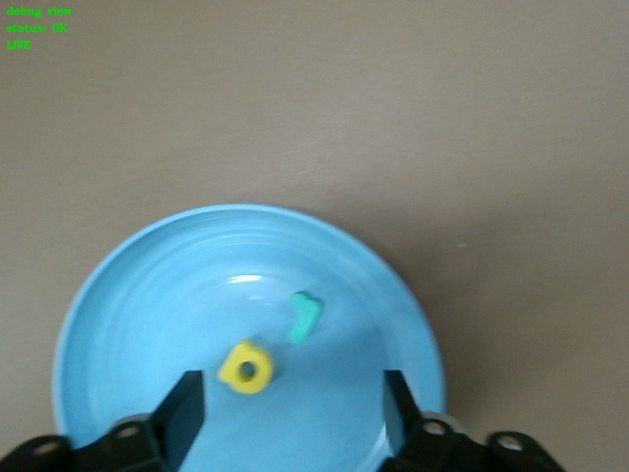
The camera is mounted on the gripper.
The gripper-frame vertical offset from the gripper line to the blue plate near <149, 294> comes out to 2.9 centimetres up.
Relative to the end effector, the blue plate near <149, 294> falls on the left.
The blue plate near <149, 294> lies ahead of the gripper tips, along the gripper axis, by 4.4 centimetres.
